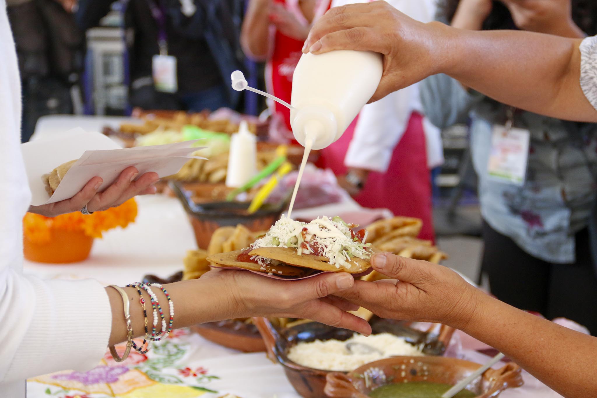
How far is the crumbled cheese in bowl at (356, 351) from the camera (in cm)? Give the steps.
Opposite edges: (291, 361), (410, 343)
Actual span ~ 13.0 cm
Span in the image = sqrt((410 - 291)**2 + (361 - 343)**2) = 120 px
Focal length ~ 1240 px
Depth = focal length * actual span / span in the image = 1240 * 13.0 / 120 = 134.3 cm
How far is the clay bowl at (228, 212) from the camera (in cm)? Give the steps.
Opposite edges: (177, 198), (285, 204)
Actual span ~ 14.6 cm
Span in the image = sqrt((285 - 177)**2 + (204 - 198)**2) = 108 px
Depth = focal length * actual span / span in the image = 1240 * 14.6 / 108 = 167.6 cm
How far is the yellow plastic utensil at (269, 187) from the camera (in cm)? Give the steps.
Opposite edges: (289, 162), (248, 212)
Actual span ~ 8.9 cm
Span in the image = sqrt((289 - 248)**2 + (212 - 162)**2) = 65 px
Depth = focal length * actual span / span in the image = 1240 * 8.9 / 65 = 169.8 cm
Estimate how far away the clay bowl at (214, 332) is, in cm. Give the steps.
Opposite edges: (150, 274), (260, 351)
Actual span ~ 15.2 cm
Span in the image = sqrt((260 - 150)**2 + (351 - 274)**2) = 134 px
Depth = focal length * actual span / span in the image = 1240 * 15.2 / 134 = 140.7 cm
